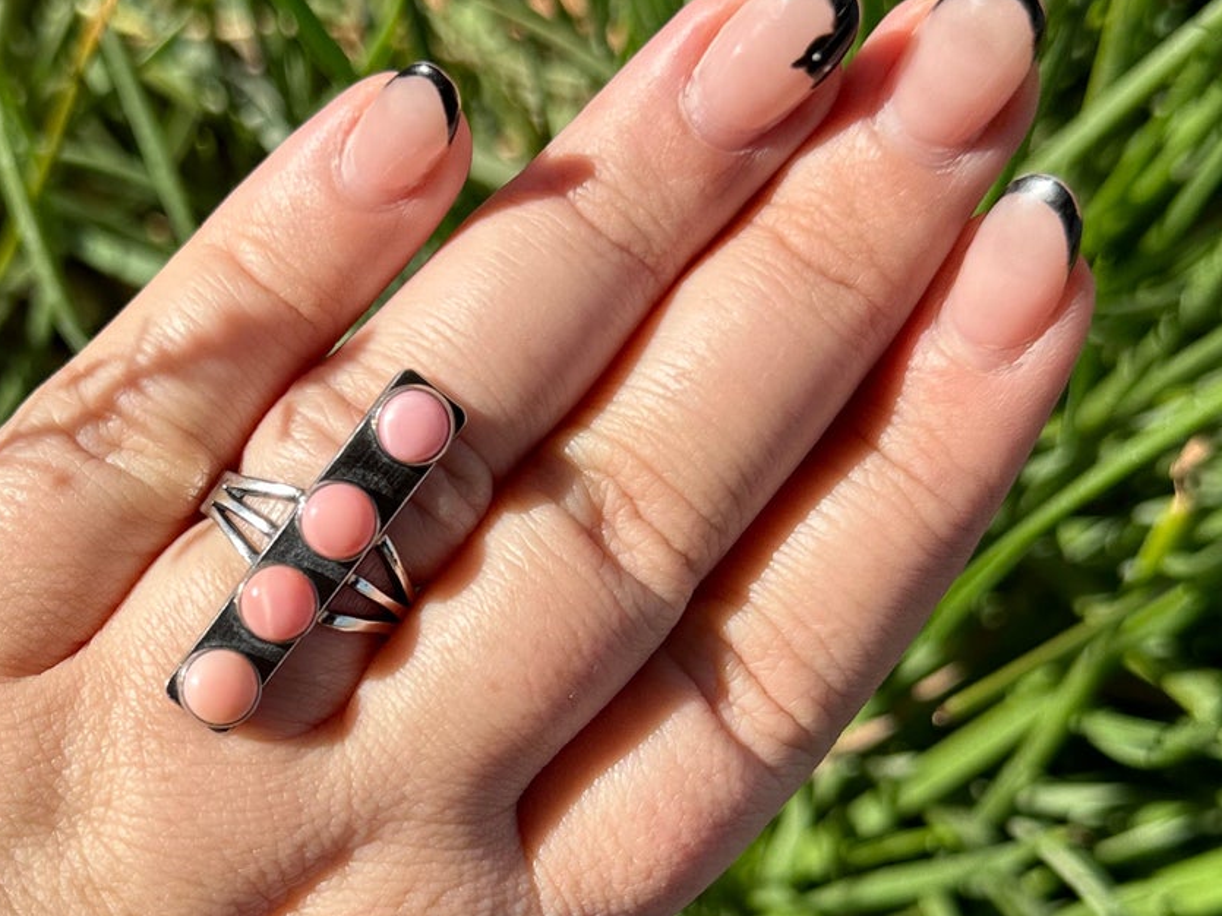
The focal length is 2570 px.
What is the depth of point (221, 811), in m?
0.212
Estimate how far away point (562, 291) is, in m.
0.213
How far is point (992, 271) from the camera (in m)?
0.206
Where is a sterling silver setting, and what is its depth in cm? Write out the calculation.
Location: (315, 552)
Endpoints: (190, 716), (439, 388)
Size in pixels = sqrt((439 - 190)**2 + (716 - 388)**2) = 412 px
True size ~ 3.3 cm
Depth = focal length * true size / size in pixels = 2570 * 3.3 / 412 = 20.6 cm
